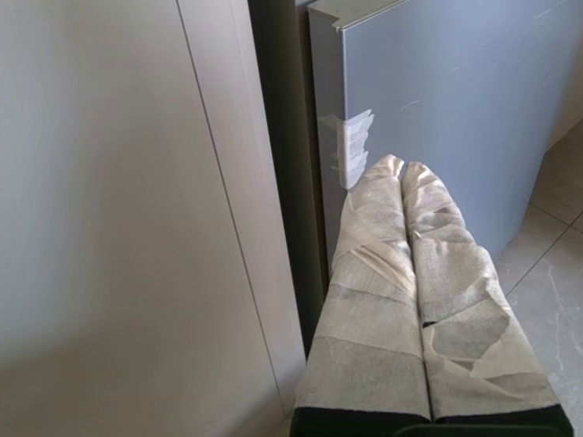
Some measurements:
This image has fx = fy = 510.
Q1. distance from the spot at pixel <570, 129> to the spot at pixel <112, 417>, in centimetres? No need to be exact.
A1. 141 centimetres

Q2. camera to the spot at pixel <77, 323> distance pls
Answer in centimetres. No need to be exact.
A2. 54 centimetres

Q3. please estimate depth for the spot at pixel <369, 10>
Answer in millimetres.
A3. 471 millimetres

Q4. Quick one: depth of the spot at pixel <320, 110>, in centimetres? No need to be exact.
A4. 55 centimetres

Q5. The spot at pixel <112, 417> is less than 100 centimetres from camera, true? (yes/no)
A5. yes

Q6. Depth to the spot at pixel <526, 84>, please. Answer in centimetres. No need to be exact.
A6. 80 centimetres

